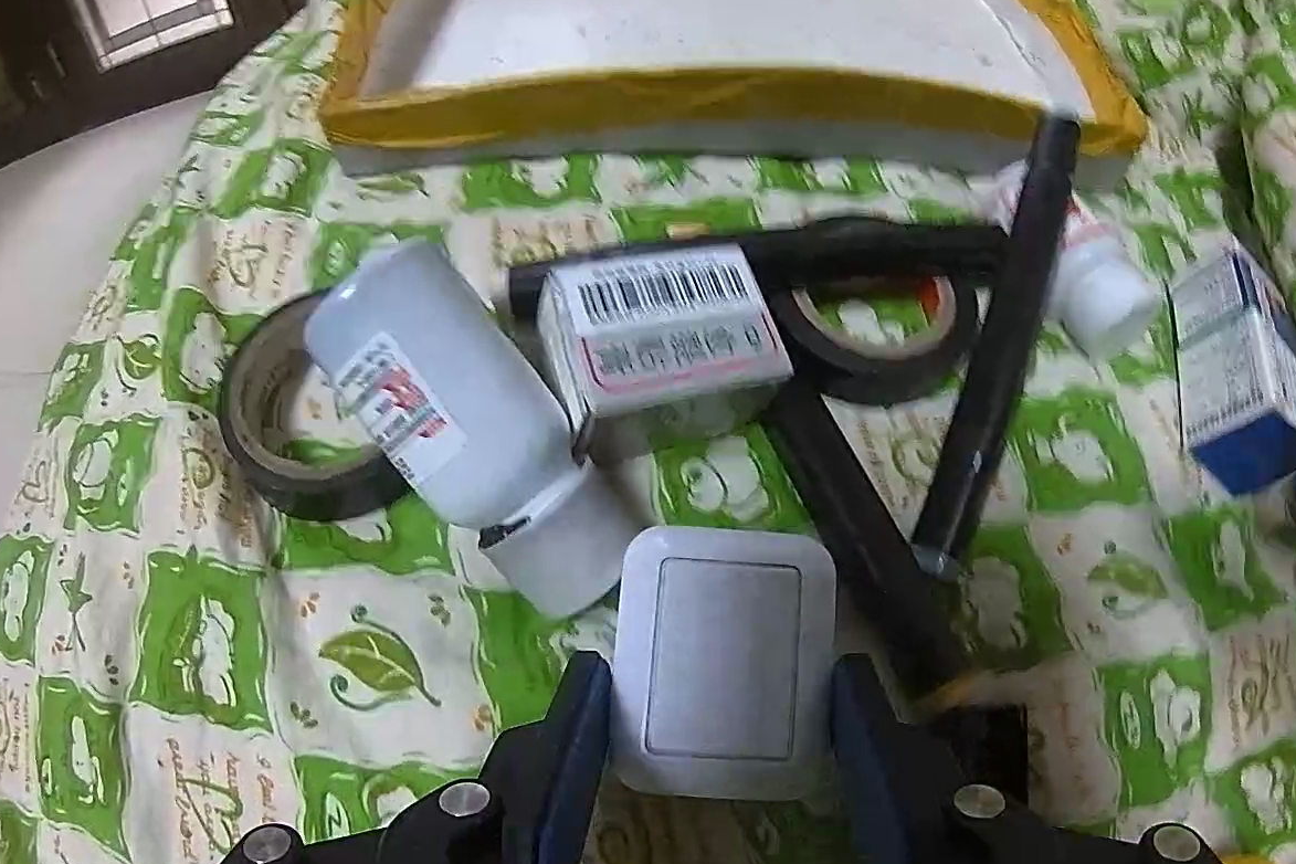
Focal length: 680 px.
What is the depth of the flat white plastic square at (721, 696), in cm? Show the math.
Actual size ≈ 4.8 cm
Endpoints: (715, 799), (733, 530)
Size in pixels = √((733 - 715)² + (799 - 530)²) = 270 px
Distance = focal length · actual size / size in pixels = 680 · 4.8 / 270 = 12.1 cm
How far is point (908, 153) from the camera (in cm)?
20.5
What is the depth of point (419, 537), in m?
0.142
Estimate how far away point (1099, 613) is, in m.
0.147
